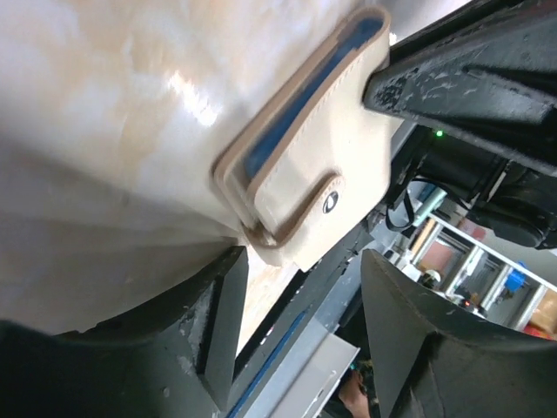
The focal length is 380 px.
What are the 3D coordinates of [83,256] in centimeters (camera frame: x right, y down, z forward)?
(-4.3, 1.0, 8.4)

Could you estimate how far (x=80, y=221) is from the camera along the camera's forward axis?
0.078m

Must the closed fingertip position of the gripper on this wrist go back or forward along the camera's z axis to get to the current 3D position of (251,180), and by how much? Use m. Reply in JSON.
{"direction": "back", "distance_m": 0.036}

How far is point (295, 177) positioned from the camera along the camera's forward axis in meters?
0.124

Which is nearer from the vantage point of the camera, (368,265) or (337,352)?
(368,265)

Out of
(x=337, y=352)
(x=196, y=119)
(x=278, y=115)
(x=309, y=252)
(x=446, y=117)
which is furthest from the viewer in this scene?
(x=337, y=352)

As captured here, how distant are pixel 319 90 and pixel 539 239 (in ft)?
0.841

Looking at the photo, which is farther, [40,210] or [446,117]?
[446,117]

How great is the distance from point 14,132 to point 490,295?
3938 millimetres

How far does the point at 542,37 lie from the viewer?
0.111 meters

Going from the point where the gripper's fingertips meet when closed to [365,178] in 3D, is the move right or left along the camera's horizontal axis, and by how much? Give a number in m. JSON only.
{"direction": "right", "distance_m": 0.032}

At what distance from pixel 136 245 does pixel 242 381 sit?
251 mm

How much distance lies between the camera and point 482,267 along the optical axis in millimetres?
3481

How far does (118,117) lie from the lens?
0.071 meters

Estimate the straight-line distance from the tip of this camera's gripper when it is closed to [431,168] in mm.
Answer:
226

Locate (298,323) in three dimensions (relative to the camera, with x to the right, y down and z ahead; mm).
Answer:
(19, 106, 347)

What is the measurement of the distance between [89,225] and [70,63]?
35 mm

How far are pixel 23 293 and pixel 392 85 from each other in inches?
4.79

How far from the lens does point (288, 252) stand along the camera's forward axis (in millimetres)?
144

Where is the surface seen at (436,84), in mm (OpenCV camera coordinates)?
(56, -44, 128)

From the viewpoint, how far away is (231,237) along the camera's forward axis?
141 mm

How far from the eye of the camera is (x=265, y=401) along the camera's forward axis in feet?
1.563

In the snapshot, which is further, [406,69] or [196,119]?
[406,69]

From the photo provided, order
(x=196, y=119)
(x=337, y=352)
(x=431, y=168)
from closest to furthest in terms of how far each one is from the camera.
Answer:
1. (x=196, y=119)
2. (x=431, y=168)
3. (x=337, y=352)

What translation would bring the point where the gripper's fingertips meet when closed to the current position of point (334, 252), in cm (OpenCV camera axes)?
(3.9, 1.8, 16.9)

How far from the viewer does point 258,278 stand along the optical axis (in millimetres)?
195

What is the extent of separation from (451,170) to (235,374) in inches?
9.59
